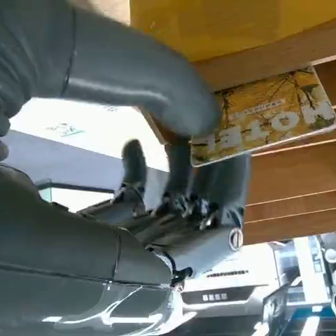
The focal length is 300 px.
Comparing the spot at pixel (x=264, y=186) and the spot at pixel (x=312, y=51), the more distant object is the spot at pixel (x=264, y=186).
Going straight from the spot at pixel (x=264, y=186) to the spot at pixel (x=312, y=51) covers 0.107 meters.
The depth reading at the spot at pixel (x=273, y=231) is 0.238 meters.
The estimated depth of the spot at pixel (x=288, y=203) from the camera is 0.218 meters.
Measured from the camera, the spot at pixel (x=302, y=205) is 0.214 meters away.
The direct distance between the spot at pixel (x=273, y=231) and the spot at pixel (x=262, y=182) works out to 0.057 meters.
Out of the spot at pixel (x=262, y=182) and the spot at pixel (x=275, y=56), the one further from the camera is the spot at pixel (x=262, y=182).
